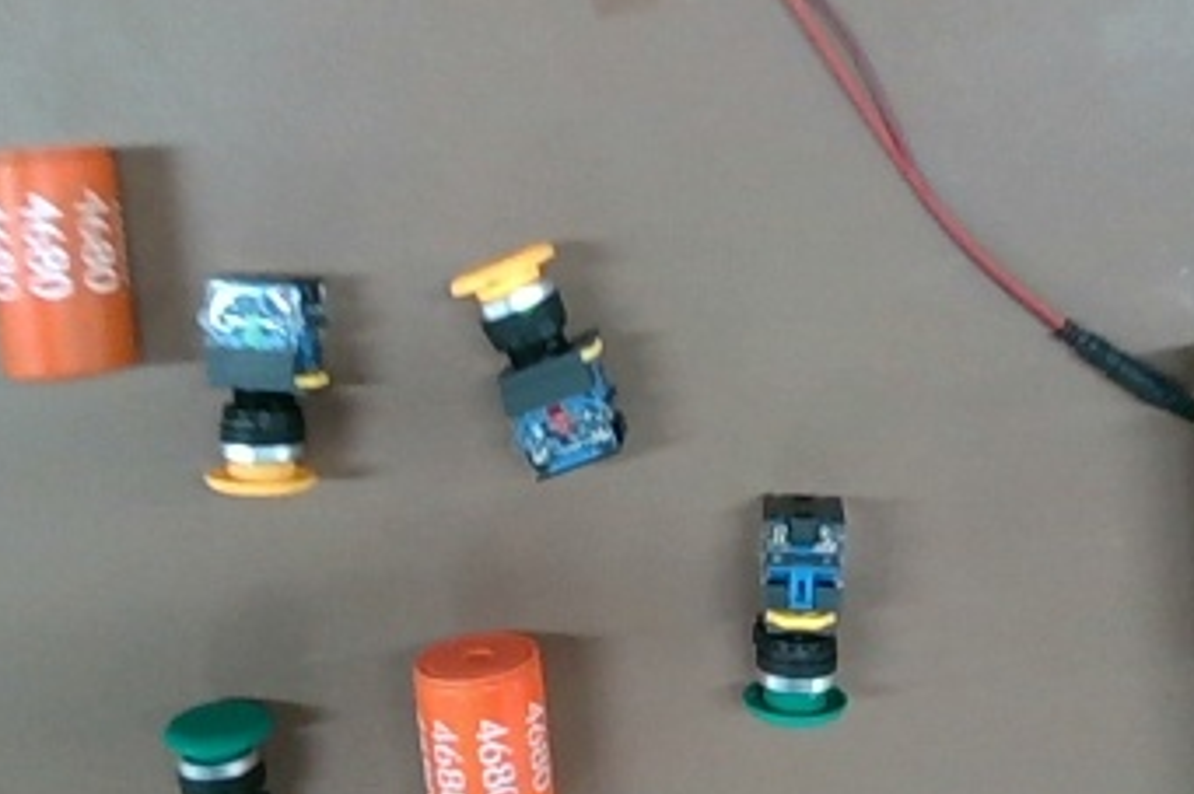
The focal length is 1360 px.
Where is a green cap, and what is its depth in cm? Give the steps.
Position in the image: (211, 732)
Opposite edges: (166, 732), (271, 732)
Span in the image = 271 − 166 = 105 px
True span ≈ 3.7 cm
Distance from the camera = focal length × true span ÷ span in the image = 1360 × 3.7 ÷ 105 = 47.9 cm
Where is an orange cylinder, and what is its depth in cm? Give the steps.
Position in the image: (484, 722)
Opposite edges: (426, 767), (548, 754)
Span in the image = √((548 − 426)² + (767 − 754)²) = 123 px
True span ≈ 4.3 cm
Distance from the camera = focal length × true span ÷ span in the image = 1360 × 4.3 ÷ 123 = 47.5 cm
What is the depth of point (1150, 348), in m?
0.49
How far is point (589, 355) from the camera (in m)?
0.47
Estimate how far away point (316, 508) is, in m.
0.51
